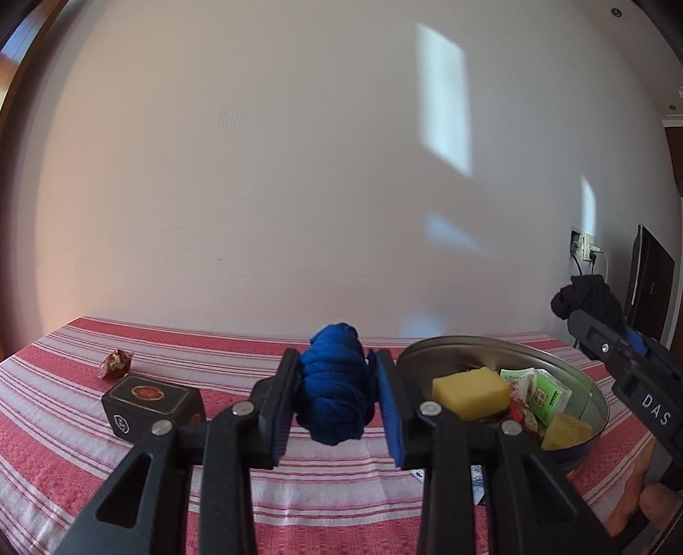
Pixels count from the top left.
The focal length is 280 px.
> Is it point (280, 488) or the blue sock at (335, 398) that's farther from the camera?
point (280, 488)
> camera to point (359, 379) longer than camera to point (300, 193)?
No
> How far would I have to move to get from point (300, 193) to the blue sock at (335, 398) in a straight line? (in cm) Just the number.
40.6
> What distance separates point (166, 403) from the camera? (in cm) Just the number.
17.1
> What's the z-distance of point (464, 169) from the camera? (in cm) Just the number.
49.2
> Let me know the depth of point (211, 389). (in cm) Just the number.
28.8
> how far point (203, 428) from point (359, 379)
(in cm) Just the number.
6.2
> Tell me the distance between point (211, 389) and point (166, 403). (in cm) Just the number.
12.3
